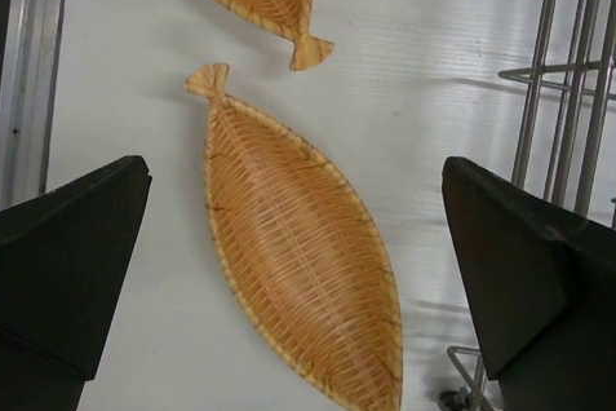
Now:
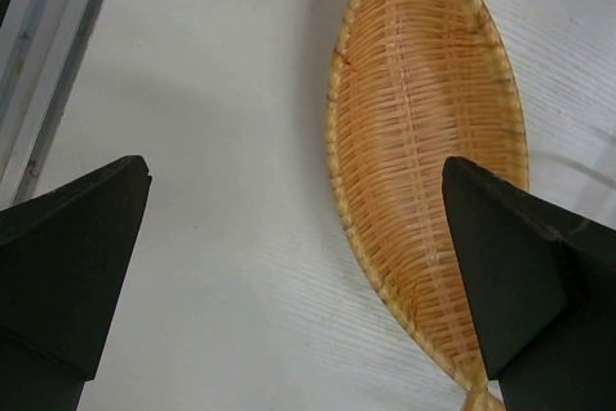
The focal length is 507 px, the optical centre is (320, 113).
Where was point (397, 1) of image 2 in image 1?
[248, 150]
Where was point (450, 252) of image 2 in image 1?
[353, 319]
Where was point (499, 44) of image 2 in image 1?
[326, 162]
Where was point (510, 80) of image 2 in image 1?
[345, 184]
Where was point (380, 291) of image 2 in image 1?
[295, 368]
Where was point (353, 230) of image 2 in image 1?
[262, 327]
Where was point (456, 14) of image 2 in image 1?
[290, 150]
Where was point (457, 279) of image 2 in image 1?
[364, 340]
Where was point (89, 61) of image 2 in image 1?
hidden
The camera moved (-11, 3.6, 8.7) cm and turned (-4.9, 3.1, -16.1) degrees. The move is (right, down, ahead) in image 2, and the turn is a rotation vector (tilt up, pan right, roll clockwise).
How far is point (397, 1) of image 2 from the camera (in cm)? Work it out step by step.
Same point in image 1: (248, 150)
Lens distortion: small
With the camera's turn undone = (248, 150) rotated by (4.9, -3.1, 16.1) degrees = (219, 82)
Shift in x = 219 - 397 = -178 px
Pixels from centre = 219 - 320 = -101 px
Depth = (focal length * move right - pixels from centre * move ahead) / shift = (507 * (-11) - (-101) * 8.7) / (-178) = (-5577 - (-878.7)) / (-178) = -4698.3 / (-178) = 26.4 cm
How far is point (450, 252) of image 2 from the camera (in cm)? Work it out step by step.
Same point in image 1: (353, 319)
Lens distortion: small
With the camera's turn undone = (353, 319) rotated by (4.9, -3.1, 16.1) degrees = (275, 268)
Shift in x = 275 - 450 = -175 px
Pixels from centre = 275 - 320 = -45 px
Depth = (focal length * move right - pixels from centre * move ahead) / shift = (507 * (-11) - (-45) * 8.7) / (-175) = (-5577 - (-391.5)) / (-175) = -5185.5 / (-175) = 29.6 cm
